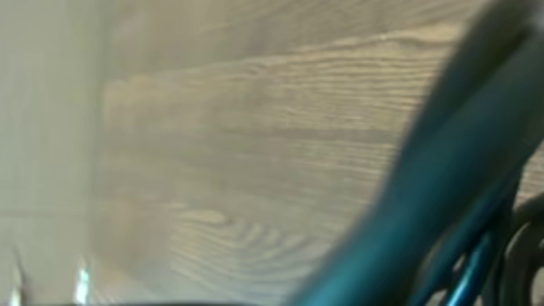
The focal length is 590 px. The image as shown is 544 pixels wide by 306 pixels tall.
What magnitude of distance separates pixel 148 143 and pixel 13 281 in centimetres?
33.0

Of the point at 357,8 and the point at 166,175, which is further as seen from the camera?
the point at 166,175

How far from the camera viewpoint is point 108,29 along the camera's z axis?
3.164 ft

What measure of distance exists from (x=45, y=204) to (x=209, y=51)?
1.415 ft

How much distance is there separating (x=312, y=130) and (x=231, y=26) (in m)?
0.19

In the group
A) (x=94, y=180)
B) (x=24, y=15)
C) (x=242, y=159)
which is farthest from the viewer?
(x=94, y=180)

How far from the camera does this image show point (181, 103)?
0.72 metres

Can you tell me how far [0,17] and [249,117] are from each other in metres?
0.51

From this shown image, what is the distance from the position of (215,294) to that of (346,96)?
10.63 inches

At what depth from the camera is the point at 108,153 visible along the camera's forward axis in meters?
0.92

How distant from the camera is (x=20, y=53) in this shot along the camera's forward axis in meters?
0.89

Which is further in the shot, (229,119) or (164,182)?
(164,182)

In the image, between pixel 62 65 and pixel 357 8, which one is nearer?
pixel 357 8

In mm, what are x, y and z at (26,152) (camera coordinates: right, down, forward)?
(-376, -2, 900)

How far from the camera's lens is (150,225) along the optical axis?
0.77m

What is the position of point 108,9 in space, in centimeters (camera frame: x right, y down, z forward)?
(-26.7, -23.6, 96.2)

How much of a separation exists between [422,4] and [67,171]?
70.1 cm

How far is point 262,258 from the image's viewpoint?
0.55 meters

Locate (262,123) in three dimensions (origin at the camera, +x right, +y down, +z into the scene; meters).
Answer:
(-0.009, -0.029, 0.561)

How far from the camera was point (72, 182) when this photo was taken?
37.21 inches

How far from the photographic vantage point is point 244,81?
0.59 metres

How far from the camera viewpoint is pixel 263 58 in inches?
22.27

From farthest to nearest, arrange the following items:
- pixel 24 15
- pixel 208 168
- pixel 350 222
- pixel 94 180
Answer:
1. pixel 94 180
2. pixel 24 15
3. pixel 208 168
4. pixel 350 222
